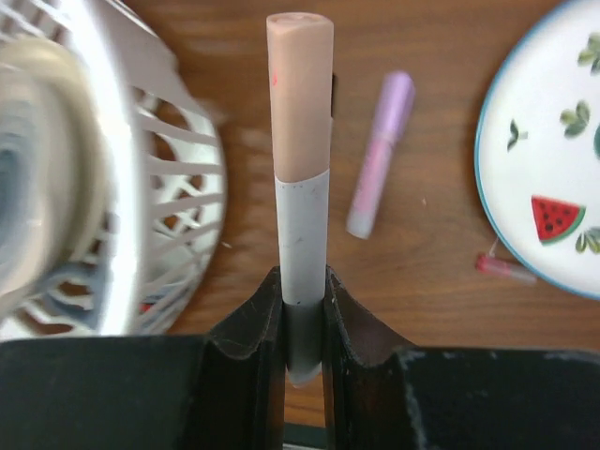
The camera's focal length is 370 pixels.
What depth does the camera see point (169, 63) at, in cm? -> Approximately 25.9 centimeters.
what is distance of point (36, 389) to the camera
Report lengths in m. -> About 0.031 meters from the camera.
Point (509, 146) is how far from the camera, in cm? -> Estimated at 25.2 centimeters.
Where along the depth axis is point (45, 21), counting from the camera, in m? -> The camera is 0.303 meters from point (45, 21).
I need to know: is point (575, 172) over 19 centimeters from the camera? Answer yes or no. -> yes
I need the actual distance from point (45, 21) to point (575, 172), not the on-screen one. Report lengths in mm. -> Close to 426 millimeters.
